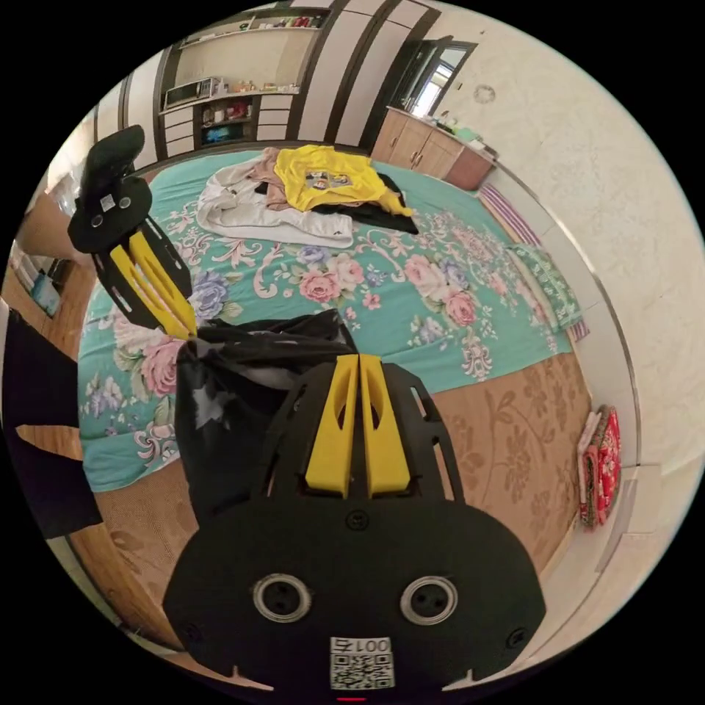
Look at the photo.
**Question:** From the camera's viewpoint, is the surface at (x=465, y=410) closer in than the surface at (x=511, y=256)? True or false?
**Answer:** true

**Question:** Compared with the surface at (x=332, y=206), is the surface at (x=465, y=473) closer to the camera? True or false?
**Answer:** true

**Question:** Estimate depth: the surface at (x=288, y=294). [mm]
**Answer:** Roughly 357mm.

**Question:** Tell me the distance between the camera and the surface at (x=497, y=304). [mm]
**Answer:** About 573mm from the camera.

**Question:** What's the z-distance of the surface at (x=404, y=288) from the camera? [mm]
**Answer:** I'd say 450mm.

